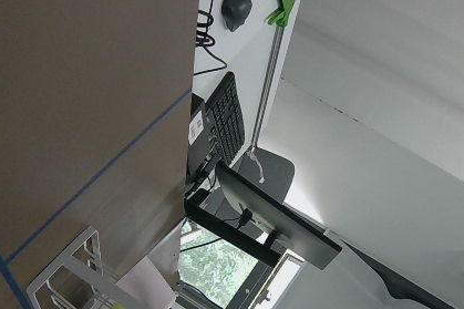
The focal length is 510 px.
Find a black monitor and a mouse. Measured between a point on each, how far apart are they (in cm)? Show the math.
Black monitor: pixel (285, 227), depth ~ 115.9 cm
Mouse: pixel (235, 9), depth ~ 101.9 cm
Gap across the image ~ 44.8 cm
Depth gap = 115.9 - 101.9 = 14.0 cm
Straight-line distance = sqrt(gap across the image**2 + depth gap**2) = sqrt(44.8**2 + 14.0**2) = 46.9 cm
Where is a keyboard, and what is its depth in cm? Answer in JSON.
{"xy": [223, 111], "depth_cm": 130.6}
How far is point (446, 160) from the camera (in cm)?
234.6
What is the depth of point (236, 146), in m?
1.594
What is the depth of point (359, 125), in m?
2.400
